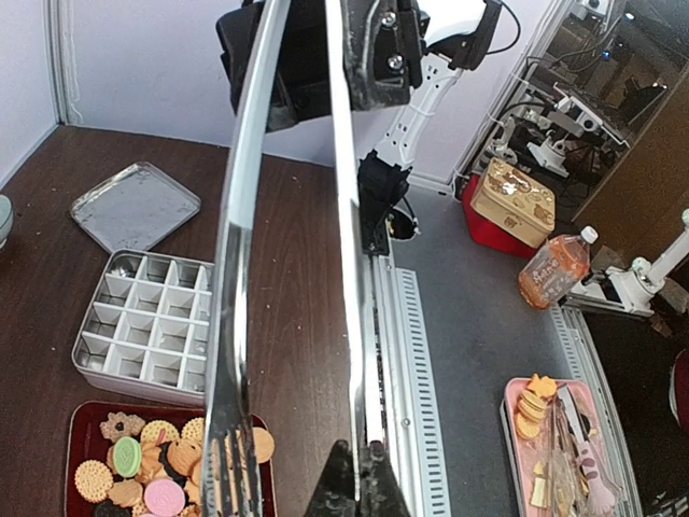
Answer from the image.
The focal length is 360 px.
The distance between the lens and pixel (x=369, y=162) is 59 centimeters.
From the look of it, pixel (x=506, y=22) is 57 centimeters from the camera.
For pixel (x=364, y=33) versus pixel (x=90, y=285), closer to the camera is pixel (x=364, y=33).
Of pixel (x=81, y=293) and pixel (x=56, y=106), the one with the larger depth is pixel (x=56, y=106).
From the viewpoint of this photo, pixel (x=421, y=297) is 62 centimeters away.
